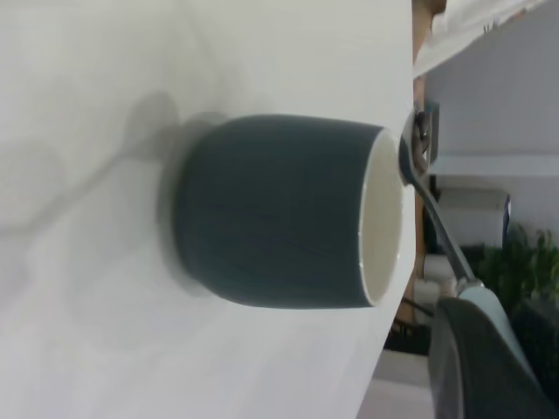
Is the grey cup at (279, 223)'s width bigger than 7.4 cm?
yes
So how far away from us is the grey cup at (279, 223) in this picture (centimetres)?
I'd estimate 22.3 cm.
